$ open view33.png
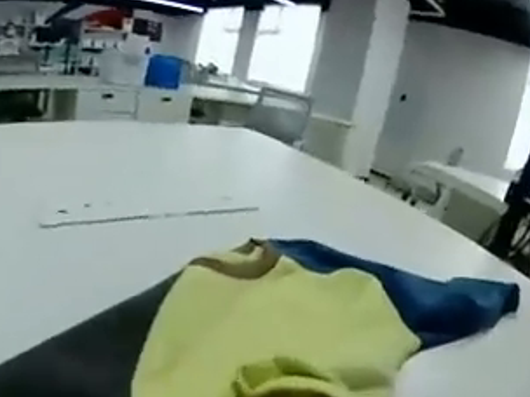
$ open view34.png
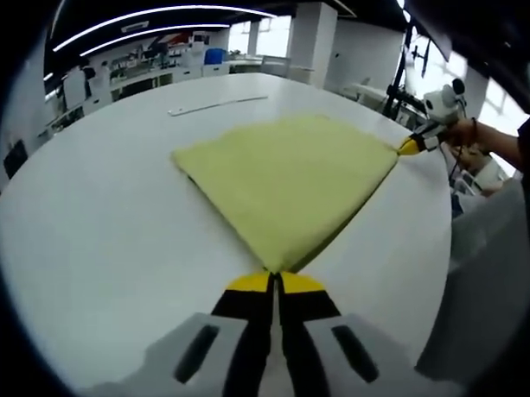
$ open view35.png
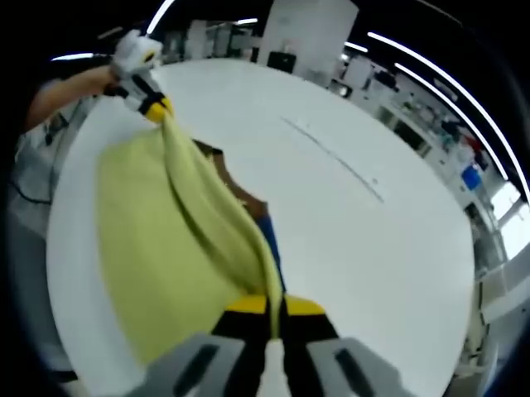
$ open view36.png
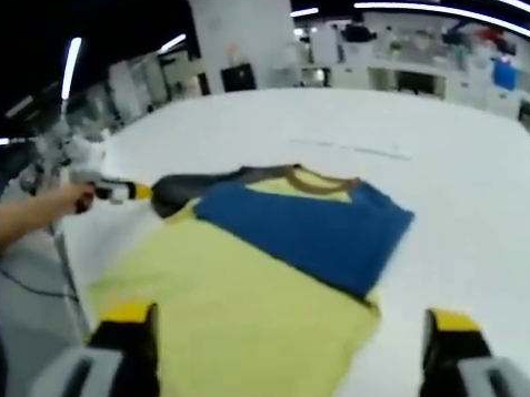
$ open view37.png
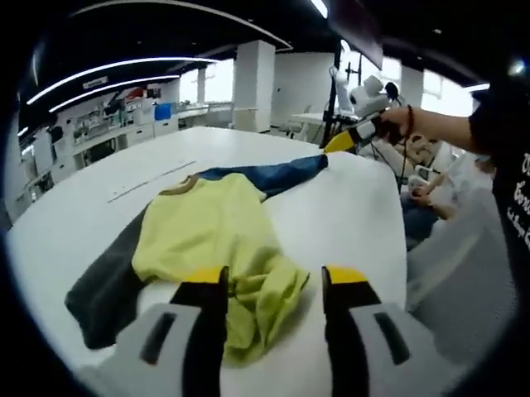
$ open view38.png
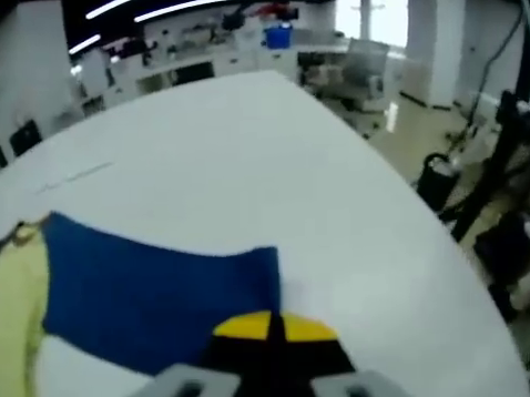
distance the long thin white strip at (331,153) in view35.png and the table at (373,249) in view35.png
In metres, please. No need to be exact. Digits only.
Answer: 0.2
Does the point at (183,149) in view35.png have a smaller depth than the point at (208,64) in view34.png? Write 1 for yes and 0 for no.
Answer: 1
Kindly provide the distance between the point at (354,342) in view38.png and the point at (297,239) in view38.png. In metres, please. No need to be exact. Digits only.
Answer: 0.1
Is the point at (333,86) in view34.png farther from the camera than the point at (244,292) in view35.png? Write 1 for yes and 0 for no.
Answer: 1
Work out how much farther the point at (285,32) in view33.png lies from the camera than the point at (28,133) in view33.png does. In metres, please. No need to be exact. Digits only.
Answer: 4.7
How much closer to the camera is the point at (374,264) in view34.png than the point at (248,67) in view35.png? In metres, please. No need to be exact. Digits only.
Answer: 0.7
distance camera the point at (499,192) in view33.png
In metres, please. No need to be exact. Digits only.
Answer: 2.1
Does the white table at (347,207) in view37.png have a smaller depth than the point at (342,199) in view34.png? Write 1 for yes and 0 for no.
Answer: 0
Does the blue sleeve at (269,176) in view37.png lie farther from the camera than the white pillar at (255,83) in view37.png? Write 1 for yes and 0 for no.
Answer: 0
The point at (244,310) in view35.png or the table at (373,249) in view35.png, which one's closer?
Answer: point at (244,310) in view35.png
